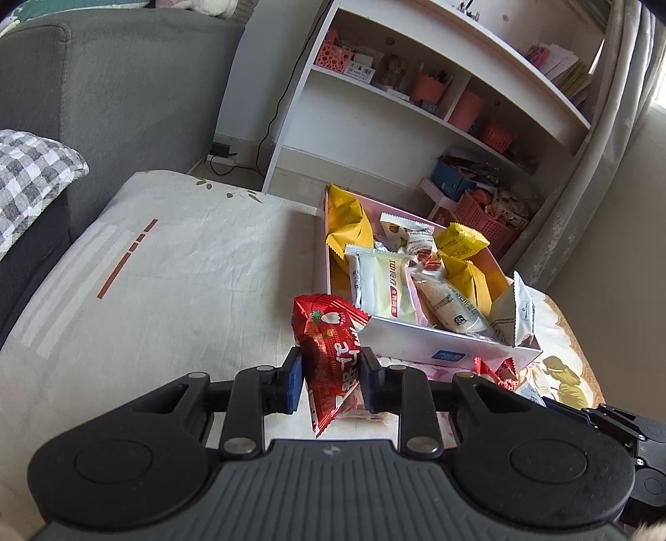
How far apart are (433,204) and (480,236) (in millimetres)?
1028

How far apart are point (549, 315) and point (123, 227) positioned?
0.646 m

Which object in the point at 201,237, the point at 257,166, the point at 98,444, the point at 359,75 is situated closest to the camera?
the point at 98,444

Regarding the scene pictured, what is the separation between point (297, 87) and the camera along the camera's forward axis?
62.5cm

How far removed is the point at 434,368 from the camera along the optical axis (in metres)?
0.268

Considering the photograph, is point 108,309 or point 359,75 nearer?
point 108,309

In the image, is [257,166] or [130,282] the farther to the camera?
[257,166]

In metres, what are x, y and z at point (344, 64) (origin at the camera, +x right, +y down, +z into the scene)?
(0.045, -0.662, 0.767)

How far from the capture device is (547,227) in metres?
0.771

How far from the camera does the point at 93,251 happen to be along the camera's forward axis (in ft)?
0.697

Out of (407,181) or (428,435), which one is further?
(407,181)

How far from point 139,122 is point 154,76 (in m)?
0.085

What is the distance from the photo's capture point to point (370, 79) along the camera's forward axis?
83.6 centimetres

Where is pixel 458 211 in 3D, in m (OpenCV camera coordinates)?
(0.479, -0.268, 1.062)

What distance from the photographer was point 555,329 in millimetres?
428

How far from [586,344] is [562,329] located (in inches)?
20.27

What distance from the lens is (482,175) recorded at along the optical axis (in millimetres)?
1006

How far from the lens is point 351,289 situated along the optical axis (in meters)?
0.259

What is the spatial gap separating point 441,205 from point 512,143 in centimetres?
39.7

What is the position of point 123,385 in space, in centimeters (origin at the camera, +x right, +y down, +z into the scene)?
(-13.1, 6.5, 15.7)

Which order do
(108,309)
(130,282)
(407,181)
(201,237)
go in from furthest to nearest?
1. (407,181)
2. (201,237)
3. (130,282)
4. (108,309)

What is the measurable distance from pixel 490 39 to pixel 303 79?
0.458 meters

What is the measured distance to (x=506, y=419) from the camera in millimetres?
63
